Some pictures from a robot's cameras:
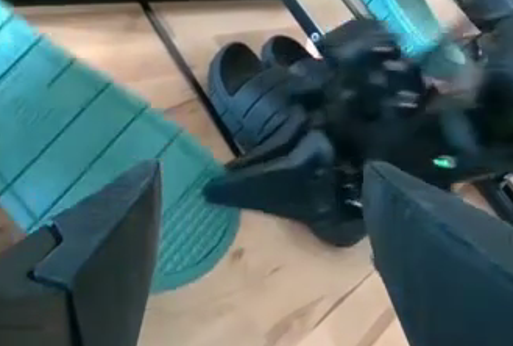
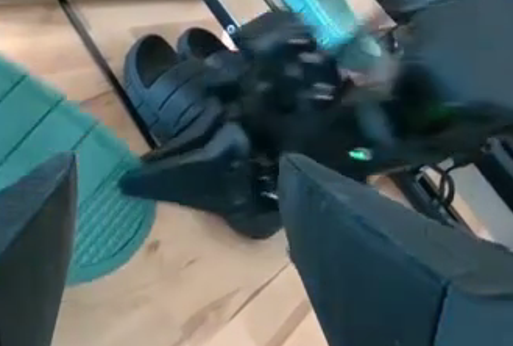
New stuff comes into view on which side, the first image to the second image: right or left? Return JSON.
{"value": "right"}
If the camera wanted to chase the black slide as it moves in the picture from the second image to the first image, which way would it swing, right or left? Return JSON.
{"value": "right"}
